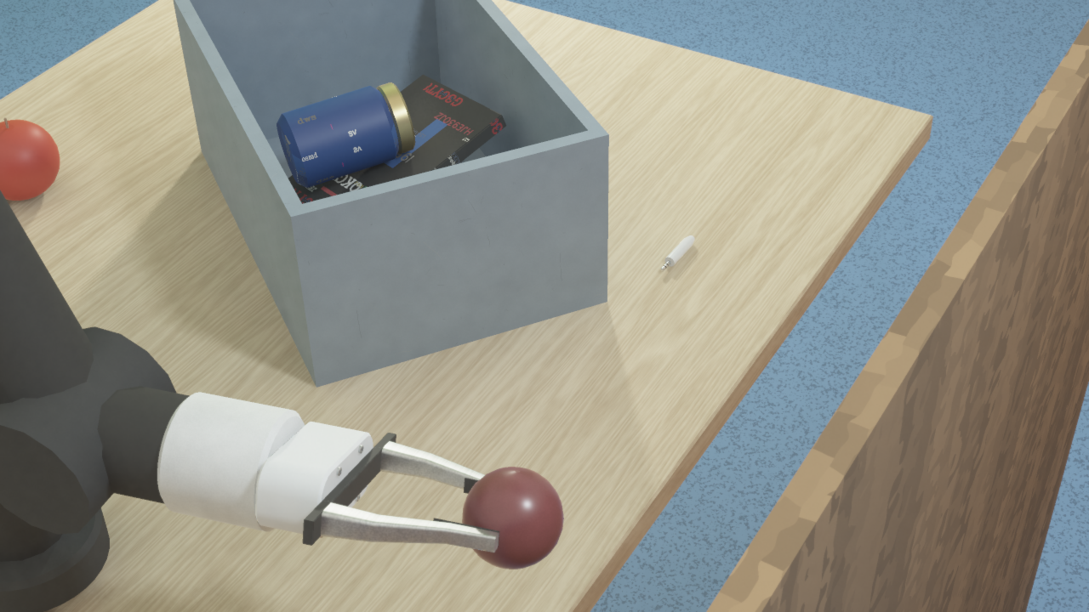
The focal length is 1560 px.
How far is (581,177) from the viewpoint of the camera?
124.1 cm

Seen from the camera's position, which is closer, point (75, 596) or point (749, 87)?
point (75, 596)

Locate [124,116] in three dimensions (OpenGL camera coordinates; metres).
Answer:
(-0.426, 0.193, -1.580)

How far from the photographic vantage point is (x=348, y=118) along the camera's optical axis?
1.303 m

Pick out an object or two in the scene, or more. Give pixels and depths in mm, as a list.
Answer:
- jar (345, 133): 1301 mm
- ball (515, 516): 841 mm

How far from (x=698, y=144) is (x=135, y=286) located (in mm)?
551

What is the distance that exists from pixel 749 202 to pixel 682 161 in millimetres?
90

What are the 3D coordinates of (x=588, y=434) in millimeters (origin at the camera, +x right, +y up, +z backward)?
(34, -100, -1208)

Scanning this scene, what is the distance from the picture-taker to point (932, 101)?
9.516 ft

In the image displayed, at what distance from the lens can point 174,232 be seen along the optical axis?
56.05 inches

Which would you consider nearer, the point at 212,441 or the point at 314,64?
the point at 212,441

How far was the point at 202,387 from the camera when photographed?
1259 mm

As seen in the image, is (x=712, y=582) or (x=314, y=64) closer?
(x=314, y=64)

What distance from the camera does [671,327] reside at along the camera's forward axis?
1.306 meters

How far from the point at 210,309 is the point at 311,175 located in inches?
5.84

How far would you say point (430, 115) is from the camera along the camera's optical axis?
4.547ft

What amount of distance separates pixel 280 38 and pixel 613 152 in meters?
0.337

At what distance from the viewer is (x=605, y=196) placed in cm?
126.3
